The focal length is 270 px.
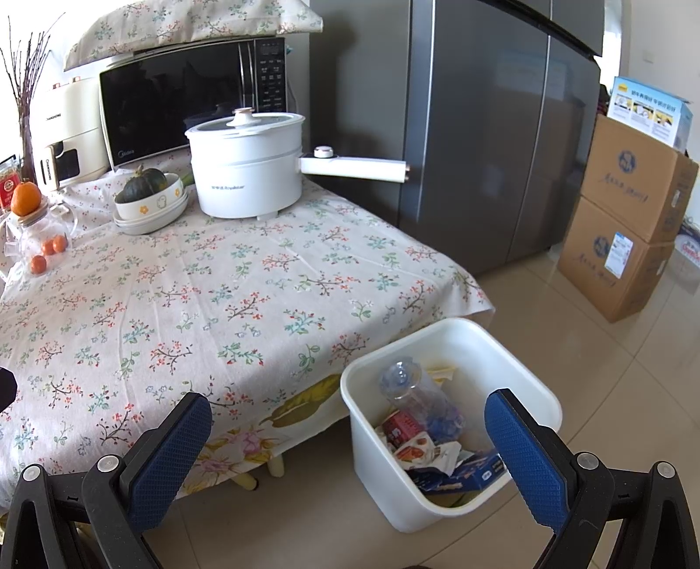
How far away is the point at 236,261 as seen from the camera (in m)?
0.454

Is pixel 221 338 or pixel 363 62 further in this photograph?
pixel 363 62

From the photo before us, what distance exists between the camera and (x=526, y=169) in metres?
0.753

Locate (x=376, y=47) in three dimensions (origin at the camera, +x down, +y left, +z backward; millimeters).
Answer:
(-567, -60, -550)

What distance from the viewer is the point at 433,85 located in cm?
48.2

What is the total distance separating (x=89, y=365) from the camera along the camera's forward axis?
275mm

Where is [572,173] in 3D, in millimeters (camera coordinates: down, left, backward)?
(-462, -860, -912)

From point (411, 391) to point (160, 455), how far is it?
1.045 ft

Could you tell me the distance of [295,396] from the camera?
13.07 inches

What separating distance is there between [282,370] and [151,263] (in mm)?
331

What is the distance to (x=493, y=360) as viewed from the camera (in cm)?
39.2

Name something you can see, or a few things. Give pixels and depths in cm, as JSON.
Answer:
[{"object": "dark grey fridge", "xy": [481, 145], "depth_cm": 62.1}, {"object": "table", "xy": [245, 280], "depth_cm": 41.4}]

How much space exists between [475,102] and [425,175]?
0.218 m

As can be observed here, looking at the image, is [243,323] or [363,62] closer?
[243,323]

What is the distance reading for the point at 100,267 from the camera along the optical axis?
0.445 metres

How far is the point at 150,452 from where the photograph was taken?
63mm

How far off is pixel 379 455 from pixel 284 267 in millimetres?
284

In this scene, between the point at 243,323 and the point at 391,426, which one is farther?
the point at 391,426
